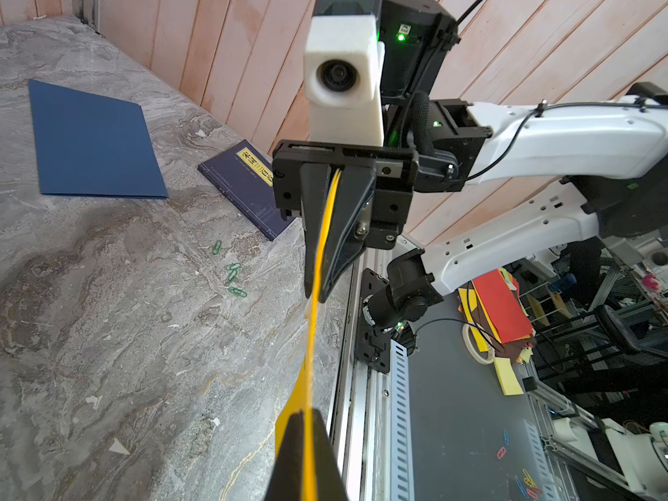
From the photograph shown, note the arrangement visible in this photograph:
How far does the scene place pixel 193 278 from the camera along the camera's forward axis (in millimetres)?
380

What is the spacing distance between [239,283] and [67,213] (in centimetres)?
22.7

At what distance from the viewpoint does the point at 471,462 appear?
495 mm

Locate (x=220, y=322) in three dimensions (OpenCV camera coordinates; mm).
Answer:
(-153, 90, 371)

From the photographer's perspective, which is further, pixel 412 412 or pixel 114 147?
pixel 412 412

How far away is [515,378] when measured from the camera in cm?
71.4

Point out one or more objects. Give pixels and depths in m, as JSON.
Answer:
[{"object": "dark blue sheet", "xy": [91, 137], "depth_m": 0.401}]

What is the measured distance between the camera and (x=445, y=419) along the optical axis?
51.3 centimetres

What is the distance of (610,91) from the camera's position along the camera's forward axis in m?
0.567

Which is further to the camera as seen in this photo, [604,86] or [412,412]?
[604,86]

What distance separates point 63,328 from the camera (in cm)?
26.8

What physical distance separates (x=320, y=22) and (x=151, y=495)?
365 mm

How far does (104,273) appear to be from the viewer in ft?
1.042

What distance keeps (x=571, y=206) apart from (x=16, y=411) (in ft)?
1.996

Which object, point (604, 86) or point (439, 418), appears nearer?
point (439, 418)

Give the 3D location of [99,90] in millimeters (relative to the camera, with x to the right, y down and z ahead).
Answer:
(-397, -253, 458)

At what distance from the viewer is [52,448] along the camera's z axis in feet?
0.730

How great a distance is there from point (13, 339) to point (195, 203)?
0.267m
